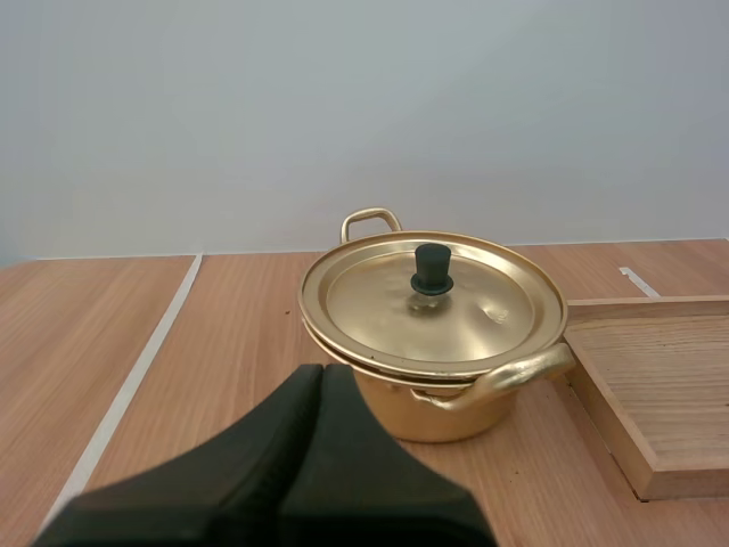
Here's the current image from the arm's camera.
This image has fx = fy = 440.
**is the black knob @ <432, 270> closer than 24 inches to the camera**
Yes

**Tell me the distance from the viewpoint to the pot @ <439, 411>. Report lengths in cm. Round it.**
~24 centimeters

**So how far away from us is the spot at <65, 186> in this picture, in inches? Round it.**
~18 inches

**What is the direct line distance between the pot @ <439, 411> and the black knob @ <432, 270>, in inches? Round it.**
~3 inches

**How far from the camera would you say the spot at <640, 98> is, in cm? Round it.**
~43 centimeters

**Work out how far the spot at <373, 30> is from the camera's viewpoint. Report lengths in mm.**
~388 millimeters

